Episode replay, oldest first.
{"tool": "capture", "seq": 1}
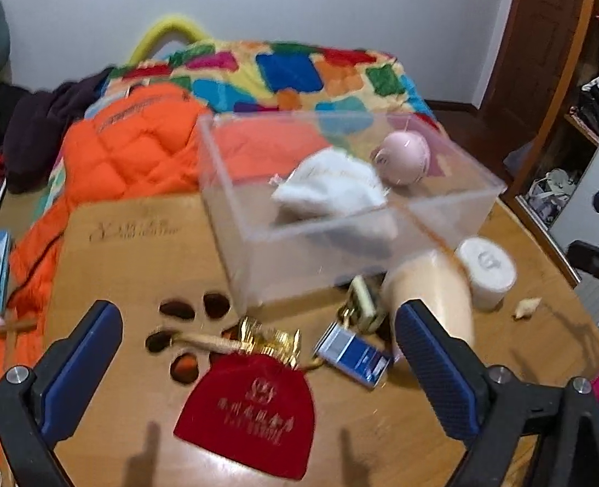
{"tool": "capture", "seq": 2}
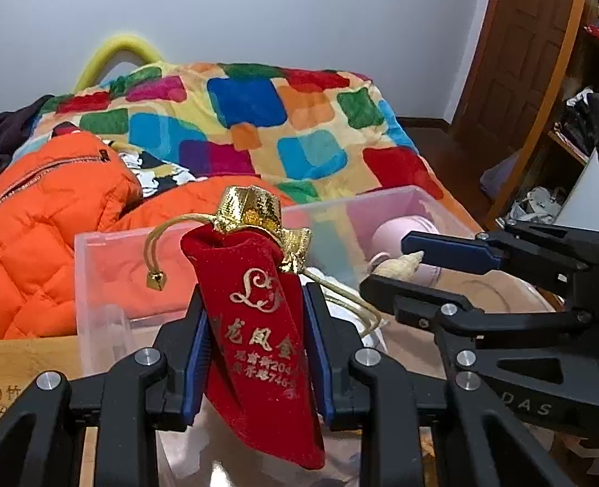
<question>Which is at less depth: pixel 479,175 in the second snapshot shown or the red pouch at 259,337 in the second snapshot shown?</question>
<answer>the red pouch at 259,337 in the second snapshot shown</answer>
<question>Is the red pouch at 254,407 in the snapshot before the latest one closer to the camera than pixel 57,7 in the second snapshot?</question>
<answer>yes</answer>
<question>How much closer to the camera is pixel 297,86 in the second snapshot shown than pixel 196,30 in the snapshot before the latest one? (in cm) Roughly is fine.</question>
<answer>63 centimetres</answer>
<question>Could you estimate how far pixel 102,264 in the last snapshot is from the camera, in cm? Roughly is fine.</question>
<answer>16 centimetres</answer>
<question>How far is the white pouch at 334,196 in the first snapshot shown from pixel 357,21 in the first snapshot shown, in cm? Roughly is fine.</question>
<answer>176 centimetres</answer>
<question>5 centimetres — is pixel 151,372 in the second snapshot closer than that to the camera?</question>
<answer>no</answer>
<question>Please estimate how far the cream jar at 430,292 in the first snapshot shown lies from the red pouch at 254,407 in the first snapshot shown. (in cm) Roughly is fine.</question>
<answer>12 centimetres</answer>
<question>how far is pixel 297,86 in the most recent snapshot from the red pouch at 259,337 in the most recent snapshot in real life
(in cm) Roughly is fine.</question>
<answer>71 centimetres</answer>
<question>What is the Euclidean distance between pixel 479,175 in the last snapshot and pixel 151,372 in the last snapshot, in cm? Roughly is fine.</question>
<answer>220 centimetres</answer>
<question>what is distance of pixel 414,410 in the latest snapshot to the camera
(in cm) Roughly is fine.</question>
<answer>6 centimetres</answer>
